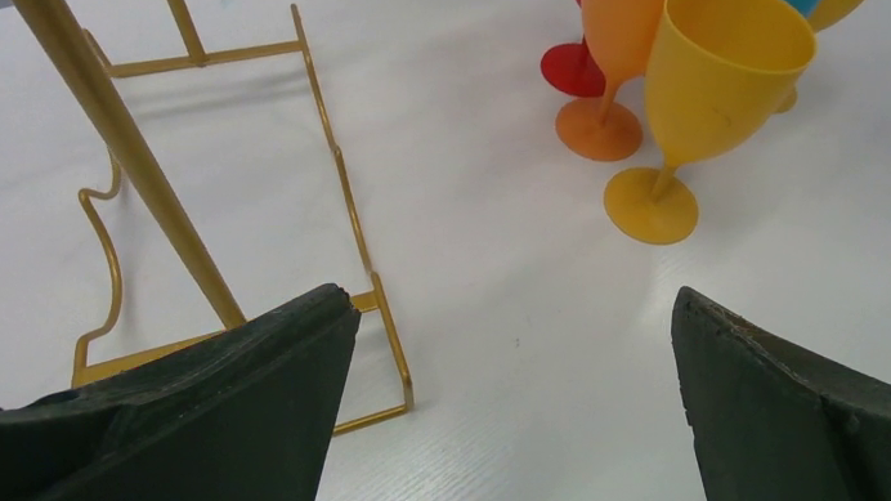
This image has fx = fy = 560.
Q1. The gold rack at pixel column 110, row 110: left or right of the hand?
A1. I'm going with left.

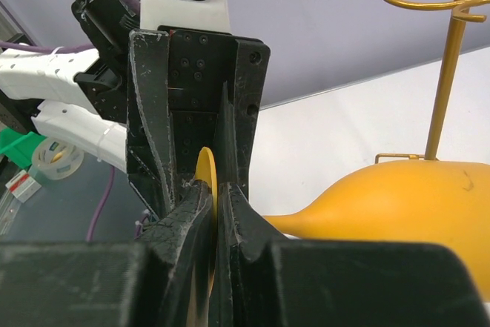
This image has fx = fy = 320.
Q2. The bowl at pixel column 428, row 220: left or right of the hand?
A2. I'm going with right.

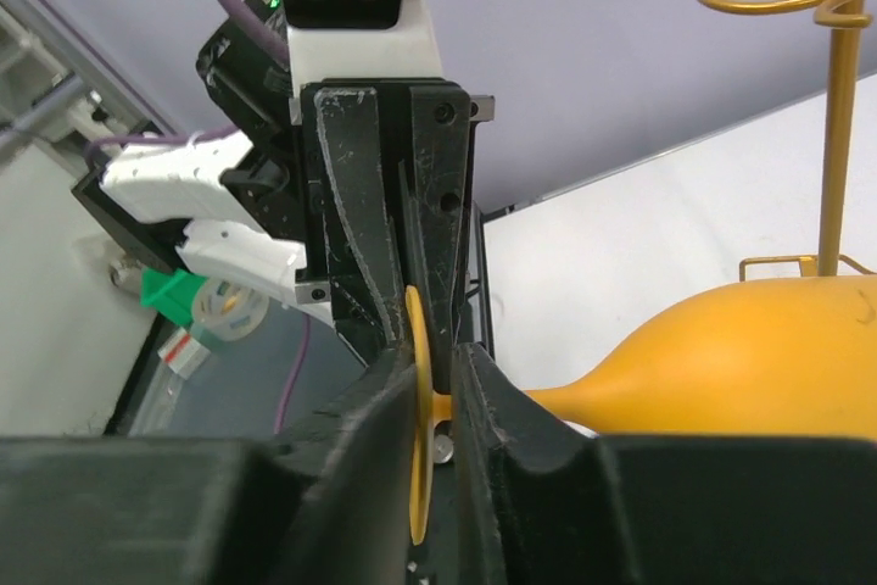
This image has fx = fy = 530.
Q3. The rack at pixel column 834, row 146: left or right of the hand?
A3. I'm going with right.

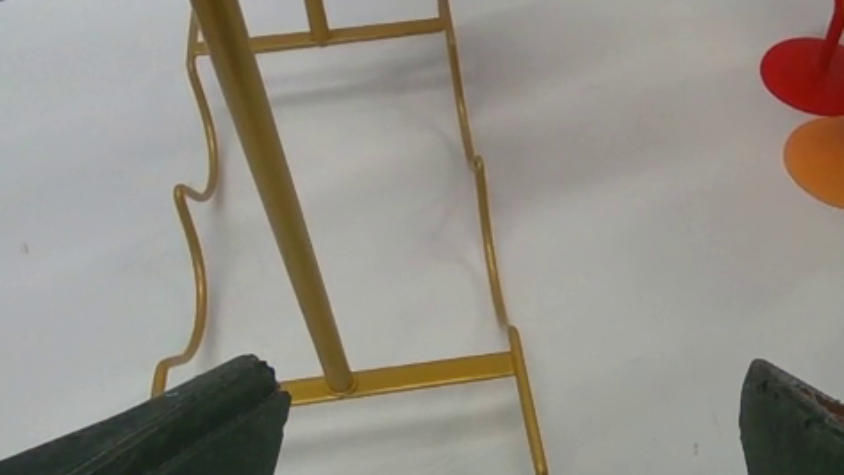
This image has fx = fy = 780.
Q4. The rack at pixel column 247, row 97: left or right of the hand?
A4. I'm going with left.

